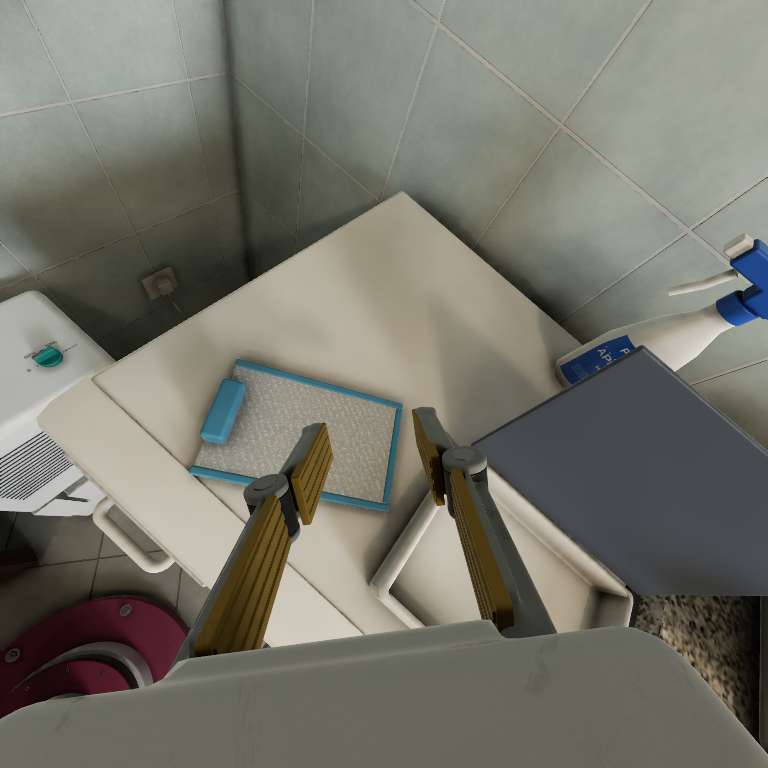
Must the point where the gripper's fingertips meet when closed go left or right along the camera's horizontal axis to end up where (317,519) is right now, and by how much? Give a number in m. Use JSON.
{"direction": "left", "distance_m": 0.058}

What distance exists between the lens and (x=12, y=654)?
72.6 centimetres

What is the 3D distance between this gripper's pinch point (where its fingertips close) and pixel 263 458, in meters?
0.18

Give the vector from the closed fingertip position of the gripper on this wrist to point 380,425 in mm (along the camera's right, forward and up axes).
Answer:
(3, 188, -12)

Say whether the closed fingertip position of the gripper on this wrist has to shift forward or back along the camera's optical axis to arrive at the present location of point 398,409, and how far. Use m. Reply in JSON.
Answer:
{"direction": "forward", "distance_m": 0.202}

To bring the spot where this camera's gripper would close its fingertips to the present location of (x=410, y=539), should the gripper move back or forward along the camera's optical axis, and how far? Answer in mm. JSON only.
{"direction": "forward", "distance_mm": 125}

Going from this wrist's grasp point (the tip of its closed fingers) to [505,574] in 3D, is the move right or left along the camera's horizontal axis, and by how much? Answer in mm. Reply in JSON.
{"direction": "right", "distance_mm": 34}

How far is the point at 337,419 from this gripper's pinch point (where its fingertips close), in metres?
0.18

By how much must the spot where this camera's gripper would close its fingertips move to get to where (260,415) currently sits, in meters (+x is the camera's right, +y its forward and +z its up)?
(-0.119, 0.153, 0.002)

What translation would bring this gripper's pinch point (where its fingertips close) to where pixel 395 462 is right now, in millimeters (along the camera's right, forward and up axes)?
(20, 185, -54)

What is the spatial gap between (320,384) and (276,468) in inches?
3.92

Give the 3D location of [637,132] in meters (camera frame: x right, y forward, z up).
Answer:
(0.293, 0.364, 0.290)

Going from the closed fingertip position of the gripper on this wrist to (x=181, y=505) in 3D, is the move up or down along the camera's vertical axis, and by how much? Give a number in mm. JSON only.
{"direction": "down", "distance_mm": 74}

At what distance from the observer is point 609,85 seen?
35.3 centimetres

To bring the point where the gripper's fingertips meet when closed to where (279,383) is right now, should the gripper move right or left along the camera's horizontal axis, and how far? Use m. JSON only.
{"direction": "left", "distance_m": 0.106}

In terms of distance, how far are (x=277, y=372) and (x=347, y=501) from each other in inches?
6.10

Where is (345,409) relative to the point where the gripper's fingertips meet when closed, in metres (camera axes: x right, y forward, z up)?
(-0.036, 0.183, 0.006)

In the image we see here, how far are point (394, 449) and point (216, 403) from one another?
0.18 metres

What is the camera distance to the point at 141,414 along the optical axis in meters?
0.30

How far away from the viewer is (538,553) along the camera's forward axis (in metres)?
0.36
